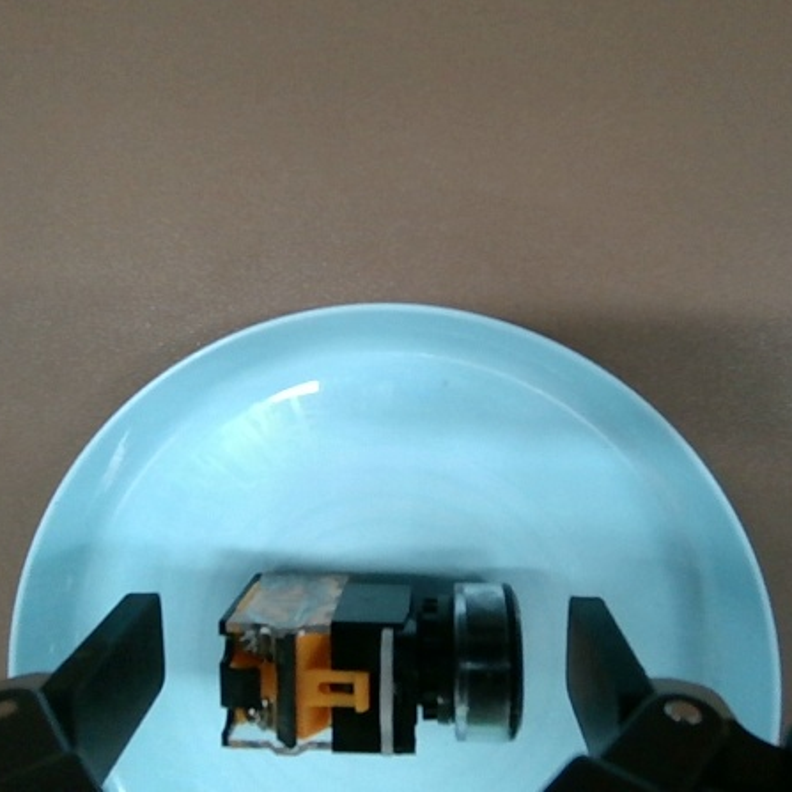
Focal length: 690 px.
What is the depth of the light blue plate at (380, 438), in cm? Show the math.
Physical size: about 17.2 cm
Edge pixels: (32, 548), (750, 548)
Size in pixels = 750 - 32 = 718 px
Depth = focal length * physical size / size in pixels = 690 * 17.2 / 718 = 16.5 cm
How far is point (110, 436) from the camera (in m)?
0.167
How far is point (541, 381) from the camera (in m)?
0.165
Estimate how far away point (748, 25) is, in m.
0.174
